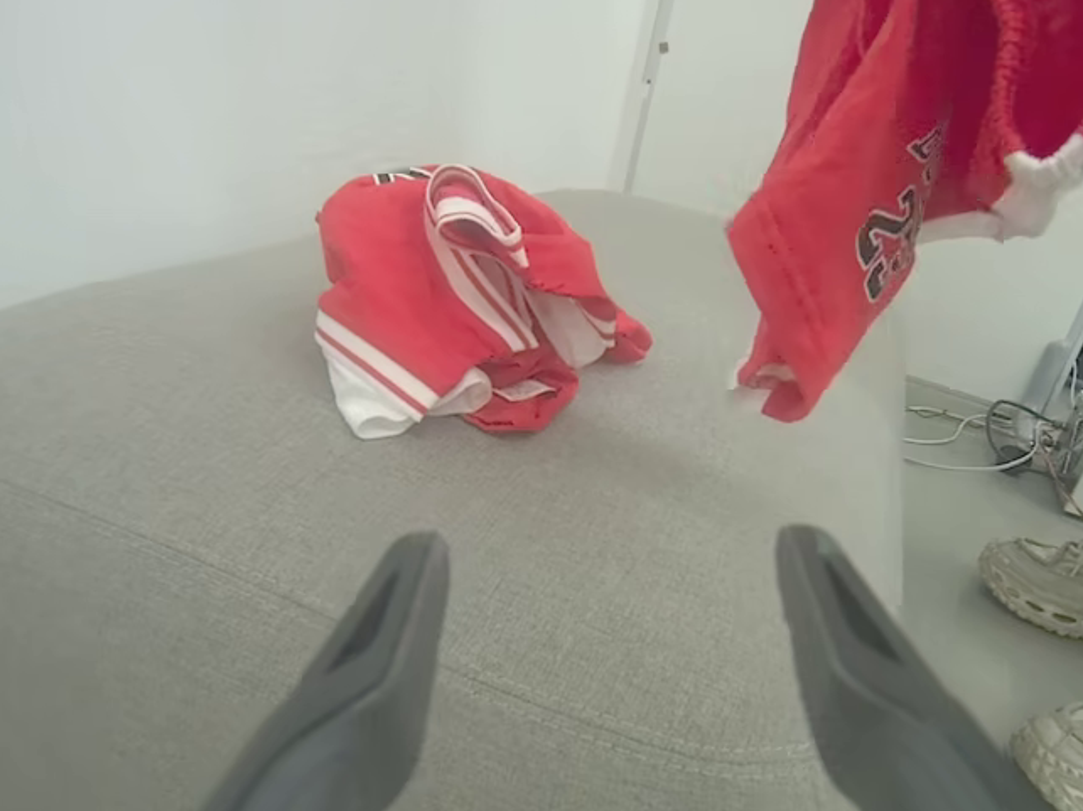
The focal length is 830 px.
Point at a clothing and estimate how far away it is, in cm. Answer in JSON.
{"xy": [464, 307], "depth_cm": 41.3}
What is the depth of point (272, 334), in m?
0.454
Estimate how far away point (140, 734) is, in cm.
33.1
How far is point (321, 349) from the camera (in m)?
0.411
